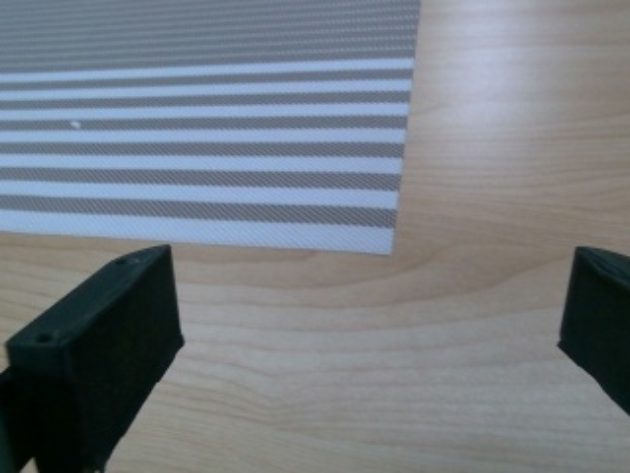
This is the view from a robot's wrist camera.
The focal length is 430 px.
I'd like to know the distance between the placemat @ (162, 127) and the spot at pixel (386, 138). (in millimeters) Number only.
=> 142
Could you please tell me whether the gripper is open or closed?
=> The gripper is open, with its fingers spread well apart.
Say the depth of the spot at pixel (457, 140). (in millimeters) Number only.
=> 220
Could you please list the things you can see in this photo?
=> A striped grey and white mat, a light wooden surface and two dark gripper fingers are in view.
What is the depth value of the placemat @ (162, 127)? (in millimeters) Number only.
=> 273
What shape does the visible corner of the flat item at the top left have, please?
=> It has a sharp, roughly square corner with straight edges.
